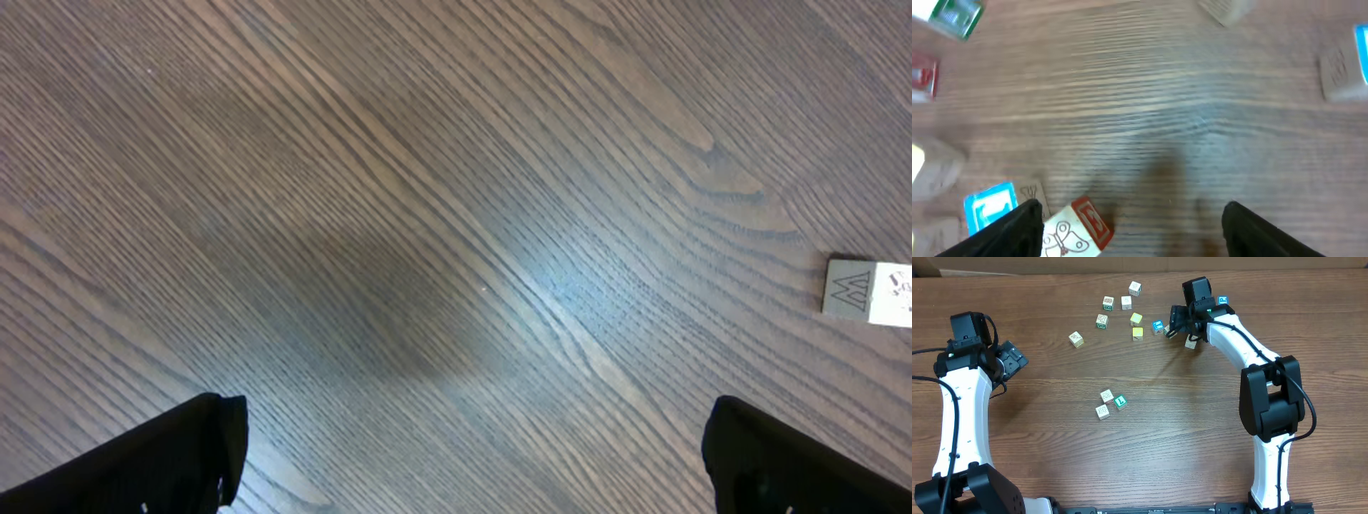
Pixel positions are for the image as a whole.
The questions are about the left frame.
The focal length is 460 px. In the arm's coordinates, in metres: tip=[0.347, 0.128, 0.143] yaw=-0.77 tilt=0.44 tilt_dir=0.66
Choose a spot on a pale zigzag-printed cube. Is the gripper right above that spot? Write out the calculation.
Pale zigzag-printed cube: at (869, 290)
Going straight down, the gripper lands at: (437, 317)
Error right in the image ≈ 0.215 m
Error up in the image ≈ 0.017 m
Image right, in the arm's axes = (cos(yaw), sin(yaw)) = (cos(-0.77), sin(-0.77)) = (0.718, -0.696)
Image up, in the arm's axes = (-sin(yaw), cos(yaw)) = (0.696, 0.718)
Move = error right × image right + error up × image up = 0.215 × (0.718, -0.696) + 0.017 × (0.696, 0.718) = (0.166, -0.137) m
Target = tip + move = (0.347, 0.128) + (0.166, -0.137) = (0.513, -0.009) m
Distance to move = √(0.166² + (-0.137)²) = 0.215 m
Lined up (within 0.02 m)? 0.215 ≥ 0.02, so no
